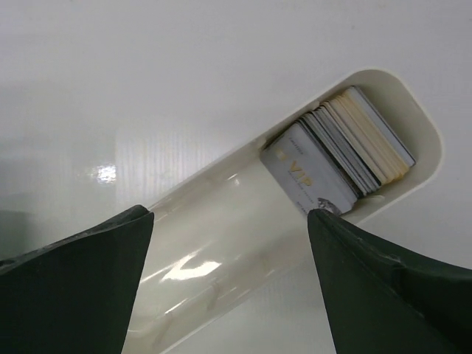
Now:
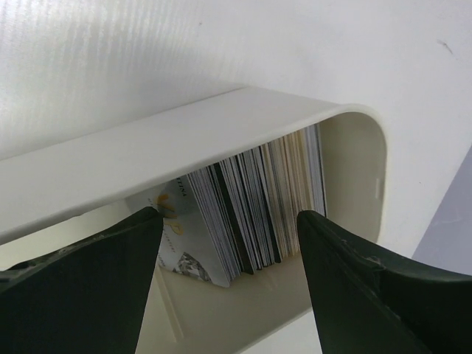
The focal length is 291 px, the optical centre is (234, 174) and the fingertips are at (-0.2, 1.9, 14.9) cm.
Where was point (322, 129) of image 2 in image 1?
[369, 96]
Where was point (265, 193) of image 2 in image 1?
[346, 137]
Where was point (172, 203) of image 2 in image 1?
[297, 163]
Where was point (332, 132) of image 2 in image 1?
[375, 94]
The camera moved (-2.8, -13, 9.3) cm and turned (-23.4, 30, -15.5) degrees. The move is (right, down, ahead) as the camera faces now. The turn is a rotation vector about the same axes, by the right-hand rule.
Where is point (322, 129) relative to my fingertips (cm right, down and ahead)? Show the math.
Same point in image 1: (369, 96)
Lens distortion: small
Without the rotation = (369, 96) rotated by (23.4, -30, 15.5) degrees = (250, -13)
Disparity in y = -13 − 129 = -142 px
Pixels from centre = -13 − 174 = -187 px
Depth = (focal length × move down − pixels from centre × move ahead) / disparity = (291 × (-13) − (-187) × 9.3) / (-142) = (-3783 − (-1739.1)) / (-142) = -2043.9 / (-142) = 14.4 cm
Right of the camera = (x − centre x) × depth / focal length = (322 − 234) × 14.4 / 291 = 4.4 cm
Down from the camera = (y − centre y) × depth / focal length = (129 − 174) × 14.4 / 291 = -2.2 cm
From the fingertips = (right, down, depth) − fingertips = (4.4, -2.2, 14.4) − (-0.2, 1.9, 14.9) = (4.6, -4.1, -0.5) cm
Would closing now pinch that exact spot? no
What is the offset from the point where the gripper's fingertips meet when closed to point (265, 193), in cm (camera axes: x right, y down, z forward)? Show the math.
Same point in image 1: (346, 137)
Lens distortion: small
Without the rotation = (346, 137) rotated by (23.4, -30, 15.5) degrees = (215, 22)
Disparity in y = 22 − 193 = -171 px
Pixels from centre = 22 − 174 = -152 px
Depth = (focal length × move down − pixels from centre × move ahead) / disparity = (291 × (-13) − (-152) × 9.3) / (-171) = (-3783 − (-1413.6)) / (-171) = -2369.4 / (-171) = 13.9 cm
Right of the camera = (x − centre x) × depth / focal length = (265 − 234) × 13.9 / 291 = 1.5 cm
Down from the camera = (y − centre y) × depth / focal length = (193 − 174) × 13.9 / 291 = 0.9 cm
From the fingertips = (right, down, depth) − fingertips = (1.5, 0.9, 13.9) − (-0.2, 1.9, 14.9) = (1.7, -1.0, -1.0) cm
Would closing now pinch that exact spot? maybe
